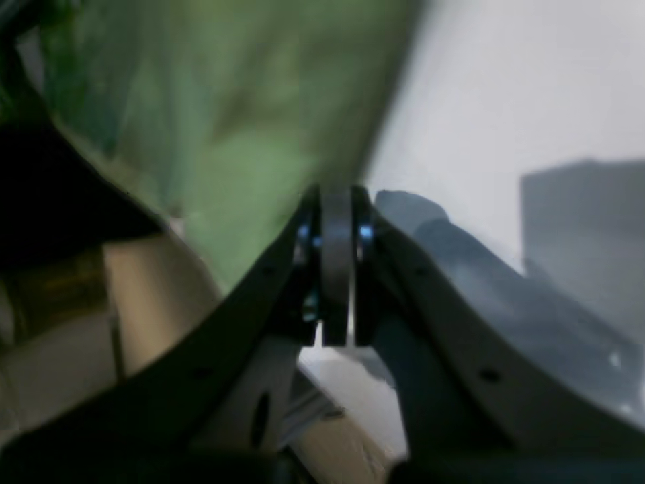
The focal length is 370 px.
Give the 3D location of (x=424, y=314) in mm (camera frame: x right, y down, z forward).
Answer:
(19, 14, 68)

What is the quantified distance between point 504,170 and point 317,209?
0.06m

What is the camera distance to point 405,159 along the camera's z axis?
0.13m

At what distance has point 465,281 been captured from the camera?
124 mm

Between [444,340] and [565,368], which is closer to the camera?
[444,340]

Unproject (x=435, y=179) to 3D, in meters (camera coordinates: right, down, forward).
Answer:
(0.038, -0.021, 0.122)

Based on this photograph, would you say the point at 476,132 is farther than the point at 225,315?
Yes

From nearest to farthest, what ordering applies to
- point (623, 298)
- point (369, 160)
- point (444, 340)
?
point (444, 340) → point (623, 298) → point (369, 160)

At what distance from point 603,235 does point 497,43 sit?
0.06 meters

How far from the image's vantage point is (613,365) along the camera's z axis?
9.8 centimetres

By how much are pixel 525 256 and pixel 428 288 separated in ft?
0.17

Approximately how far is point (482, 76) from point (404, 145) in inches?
1.30

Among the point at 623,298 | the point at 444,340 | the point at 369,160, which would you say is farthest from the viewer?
the point at 369,160

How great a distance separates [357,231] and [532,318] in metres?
0.07

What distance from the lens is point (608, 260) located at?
0.09 metres

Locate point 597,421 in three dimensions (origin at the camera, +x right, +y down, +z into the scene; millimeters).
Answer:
(37, 24, 47)

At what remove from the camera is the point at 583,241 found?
0.314ft

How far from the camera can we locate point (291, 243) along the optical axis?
91 millimetres

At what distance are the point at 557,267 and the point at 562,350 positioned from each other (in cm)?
2.6

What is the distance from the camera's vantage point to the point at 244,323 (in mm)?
68

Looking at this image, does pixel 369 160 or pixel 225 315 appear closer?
pixel 225 315

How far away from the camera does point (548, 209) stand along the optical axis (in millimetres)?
100

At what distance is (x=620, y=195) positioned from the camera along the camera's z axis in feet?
0.29
